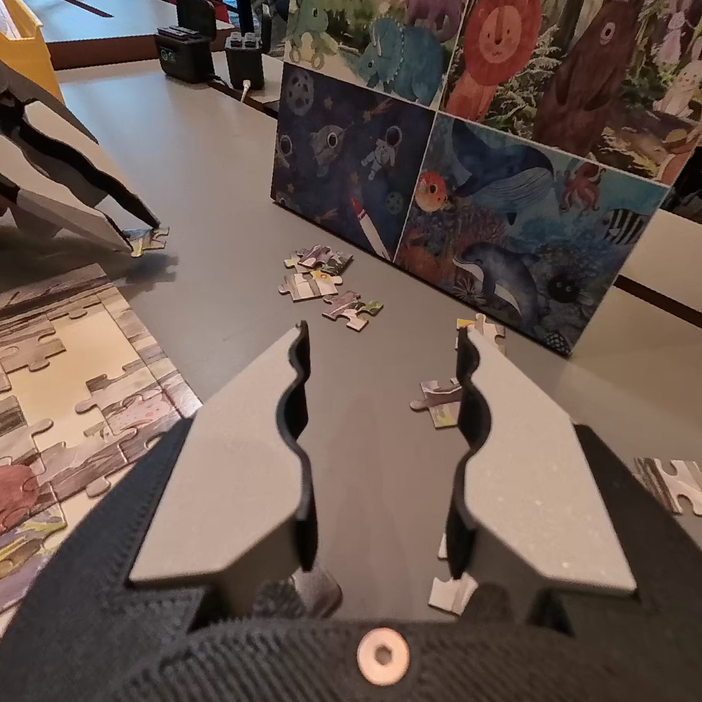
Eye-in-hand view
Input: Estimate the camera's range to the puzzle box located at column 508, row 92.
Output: Depth: 9.9 inches.
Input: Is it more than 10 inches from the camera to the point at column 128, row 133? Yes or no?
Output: yes
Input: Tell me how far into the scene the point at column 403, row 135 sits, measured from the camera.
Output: I'd say 12.0 inches.
